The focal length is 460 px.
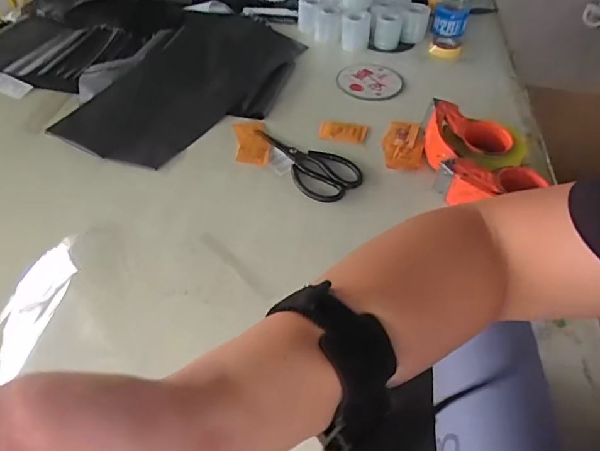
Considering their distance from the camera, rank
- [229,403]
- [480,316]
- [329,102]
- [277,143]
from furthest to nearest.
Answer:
[329,102]
[277,143]
[480,316]
[229,403]

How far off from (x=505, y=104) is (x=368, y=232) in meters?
0.565

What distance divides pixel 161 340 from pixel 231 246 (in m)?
0.158

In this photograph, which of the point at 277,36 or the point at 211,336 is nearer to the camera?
the point at 211,336

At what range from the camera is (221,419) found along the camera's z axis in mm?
189

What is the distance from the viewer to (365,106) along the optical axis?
3.210 ft

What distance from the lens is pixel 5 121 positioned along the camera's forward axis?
883 mm

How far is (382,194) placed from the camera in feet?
2.413

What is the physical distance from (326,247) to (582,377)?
0.348 metres

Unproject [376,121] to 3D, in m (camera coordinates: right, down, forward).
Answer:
(0.169, -0.229, 1.025)

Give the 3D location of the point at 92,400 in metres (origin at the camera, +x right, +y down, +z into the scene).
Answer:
(-0.075, 0.063, 0.168)

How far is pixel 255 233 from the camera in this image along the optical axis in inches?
26.73

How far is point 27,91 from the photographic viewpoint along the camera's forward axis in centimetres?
92.6

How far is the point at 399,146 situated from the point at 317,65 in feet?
1.123

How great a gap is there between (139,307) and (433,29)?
943mm

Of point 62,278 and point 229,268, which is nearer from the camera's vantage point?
point 62,278

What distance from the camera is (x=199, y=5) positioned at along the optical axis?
46.02 inches

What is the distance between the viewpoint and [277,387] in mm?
205

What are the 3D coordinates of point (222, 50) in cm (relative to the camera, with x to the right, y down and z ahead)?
(-17.9, -40.6, 107.3)

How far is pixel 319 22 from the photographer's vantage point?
1.093 metres

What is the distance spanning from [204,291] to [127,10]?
31.30 inches

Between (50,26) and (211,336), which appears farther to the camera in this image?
(50,26)

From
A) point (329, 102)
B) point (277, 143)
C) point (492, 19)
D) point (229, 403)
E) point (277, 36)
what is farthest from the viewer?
point (492, 19)
